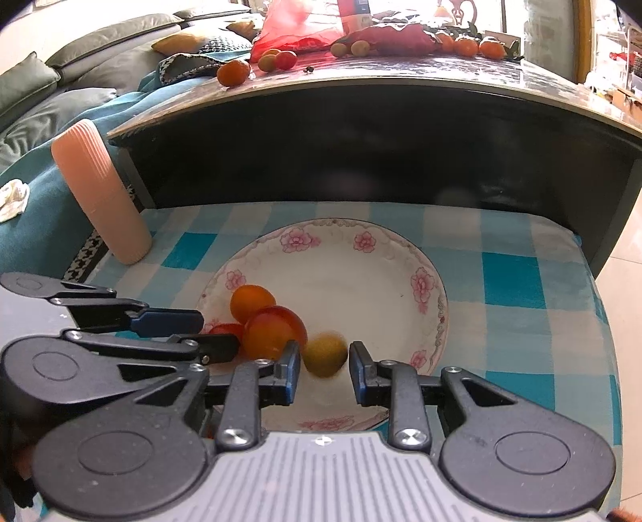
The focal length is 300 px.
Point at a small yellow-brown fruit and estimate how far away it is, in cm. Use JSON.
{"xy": [324, 354], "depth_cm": 13.8}
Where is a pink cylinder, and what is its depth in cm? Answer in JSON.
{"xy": [81, 156], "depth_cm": 21.4}
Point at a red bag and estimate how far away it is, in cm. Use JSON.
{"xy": [299, 26], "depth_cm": 49.0}
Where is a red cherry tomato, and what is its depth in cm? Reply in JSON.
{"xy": [286, 58], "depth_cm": 29.6}
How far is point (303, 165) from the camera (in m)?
0.288
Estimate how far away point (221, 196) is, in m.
0.357
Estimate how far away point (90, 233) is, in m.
0.322
